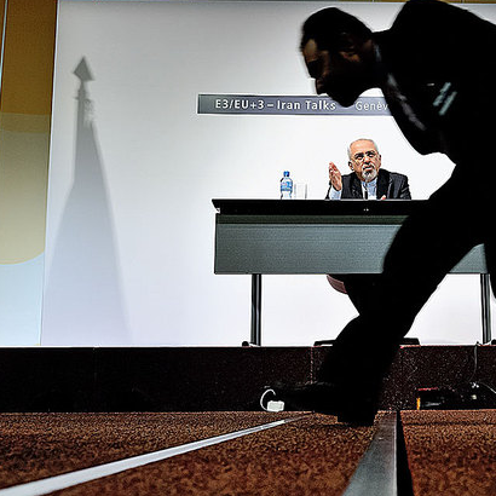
The actual length of the black dress shoe at (329,401) is close to 0.28 m.
The camera is separated from the dark suit jacket at (473,90) by 2.76 m.
The black dress shoe at (329,401) and the silhouetted person standing at (477,200) are 0.68 m apart.
